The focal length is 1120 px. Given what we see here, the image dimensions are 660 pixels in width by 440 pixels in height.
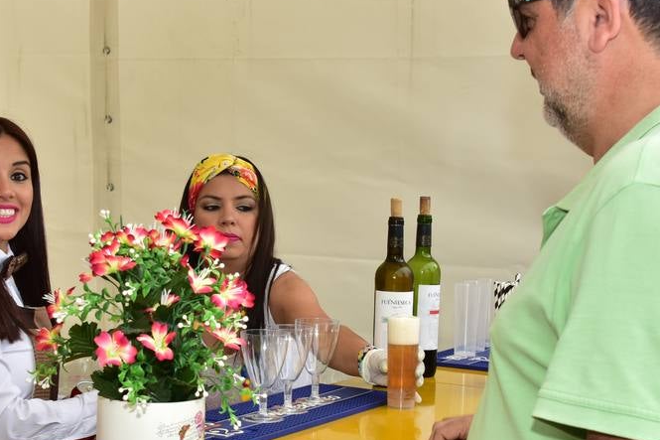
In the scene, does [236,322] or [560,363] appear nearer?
[560,363]

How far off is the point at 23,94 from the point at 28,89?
0.03 meters

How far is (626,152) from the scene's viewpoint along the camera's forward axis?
1165 millimetres

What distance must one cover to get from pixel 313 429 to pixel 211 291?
66 centimetres

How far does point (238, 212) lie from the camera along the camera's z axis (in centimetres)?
324

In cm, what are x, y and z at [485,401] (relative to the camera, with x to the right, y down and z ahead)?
(18, 21, 132)

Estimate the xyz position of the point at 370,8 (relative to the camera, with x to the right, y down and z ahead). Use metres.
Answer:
(0.14, -0.74, 3.97)

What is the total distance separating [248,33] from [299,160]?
510mm

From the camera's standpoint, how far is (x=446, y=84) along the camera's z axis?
3879 millimetres

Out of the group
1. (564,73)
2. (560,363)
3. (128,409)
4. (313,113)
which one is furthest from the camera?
(313,113)

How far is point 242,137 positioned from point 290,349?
2.14 meters

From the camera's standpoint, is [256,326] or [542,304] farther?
[256,326]

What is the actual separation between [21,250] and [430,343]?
3.59 ft

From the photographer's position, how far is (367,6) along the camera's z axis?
3.97m

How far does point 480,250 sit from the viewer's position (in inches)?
151

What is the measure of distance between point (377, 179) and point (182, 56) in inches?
36.2

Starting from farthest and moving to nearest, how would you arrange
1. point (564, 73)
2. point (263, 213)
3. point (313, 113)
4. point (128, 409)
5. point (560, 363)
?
point (313, 113)
point (263, 213)
point (128, 409)
point (564, 73)
point (560, 363)

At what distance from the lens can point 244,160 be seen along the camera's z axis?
10.9 ft

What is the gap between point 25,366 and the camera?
8.14 ft

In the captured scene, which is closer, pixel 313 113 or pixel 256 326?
pixel 256 326

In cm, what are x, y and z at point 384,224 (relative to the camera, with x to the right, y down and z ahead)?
(19, 2, 400)

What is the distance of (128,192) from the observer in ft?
14.4

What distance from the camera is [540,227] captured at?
3781mm
